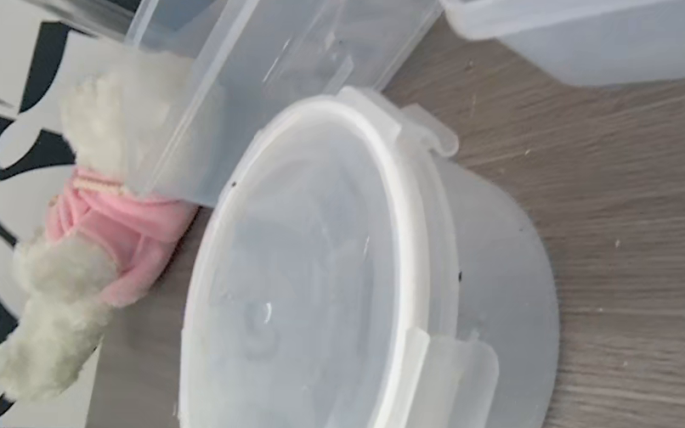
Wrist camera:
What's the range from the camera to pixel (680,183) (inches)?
7.2 in
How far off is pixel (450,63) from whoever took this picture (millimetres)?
307 mm
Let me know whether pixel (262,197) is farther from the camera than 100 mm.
Yes
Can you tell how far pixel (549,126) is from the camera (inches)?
9.4 in
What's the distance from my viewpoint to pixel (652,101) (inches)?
7.8 in
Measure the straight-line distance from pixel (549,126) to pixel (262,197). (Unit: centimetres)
12.4 cm
